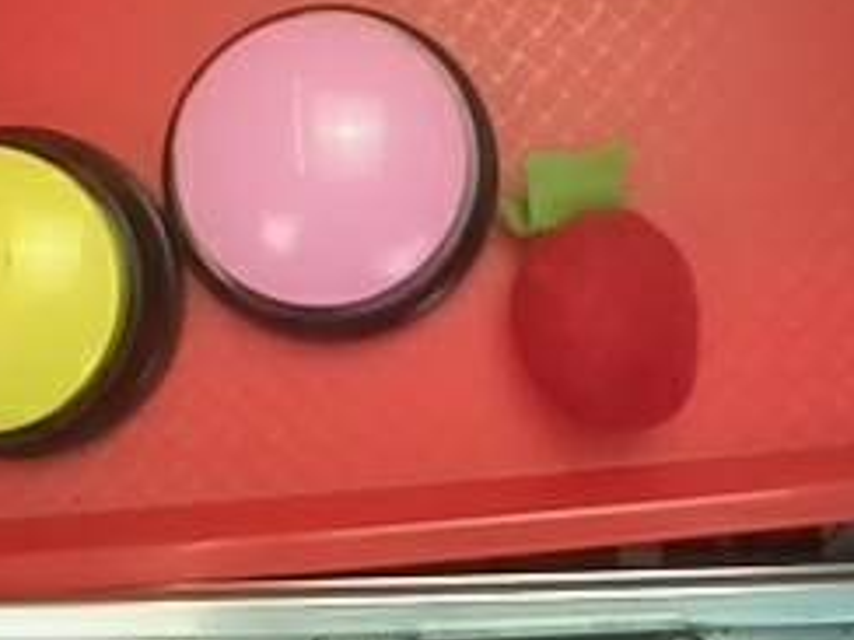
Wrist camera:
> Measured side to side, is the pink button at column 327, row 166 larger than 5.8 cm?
Yes.
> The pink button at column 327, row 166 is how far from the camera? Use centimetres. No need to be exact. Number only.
28
